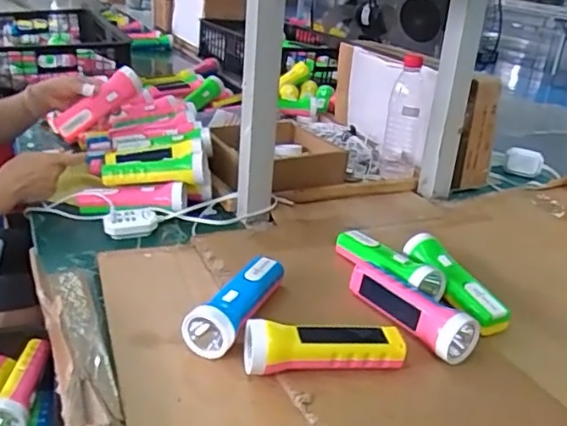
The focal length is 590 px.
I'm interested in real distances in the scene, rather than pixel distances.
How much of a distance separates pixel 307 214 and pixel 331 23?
1.902 metres

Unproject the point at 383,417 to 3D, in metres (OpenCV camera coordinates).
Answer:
(0.094, 0.192, 0.555)

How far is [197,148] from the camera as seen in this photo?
965 millimetres

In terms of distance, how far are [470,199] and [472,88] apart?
19.9cm

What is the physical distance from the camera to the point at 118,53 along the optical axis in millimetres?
1731

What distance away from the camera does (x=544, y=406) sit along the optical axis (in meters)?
0.603

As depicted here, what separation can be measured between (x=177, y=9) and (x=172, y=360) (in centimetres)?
210.5

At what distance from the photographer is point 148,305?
2.355 feet

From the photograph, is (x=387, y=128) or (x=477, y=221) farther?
(x=387, y=128)

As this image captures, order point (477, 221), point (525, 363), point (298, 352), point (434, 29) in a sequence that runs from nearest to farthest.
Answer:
point (298, 352)
point (525, 363)
point (477, 221)
point (434, 29)

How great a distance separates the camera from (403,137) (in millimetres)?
1191

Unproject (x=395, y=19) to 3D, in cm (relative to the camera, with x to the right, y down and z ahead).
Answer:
(40.8, -70.6, 214.6)

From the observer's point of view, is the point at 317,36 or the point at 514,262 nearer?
the point at 514,262

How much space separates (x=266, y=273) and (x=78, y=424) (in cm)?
28.6

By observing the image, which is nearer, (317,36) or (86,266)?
(86,266)

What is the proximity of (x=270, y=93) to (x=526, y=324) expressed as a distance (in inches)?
18.25

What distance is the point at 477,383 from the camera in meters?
0.620

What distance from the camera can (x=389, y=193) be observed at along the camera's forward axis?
1.089 metres

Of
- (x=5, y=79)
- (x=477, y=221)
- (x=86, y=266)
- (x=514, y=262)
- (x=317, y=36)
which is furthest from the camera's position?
(x=317, y=36)

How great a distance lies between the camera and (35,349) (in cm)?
78.3

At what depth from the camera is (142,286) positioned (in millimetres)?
758

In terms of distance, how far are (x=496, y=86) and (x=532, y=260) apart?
346 mm

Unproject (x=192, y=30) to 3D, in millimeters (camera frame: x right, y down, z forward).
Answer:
(-367, -738, 2370)
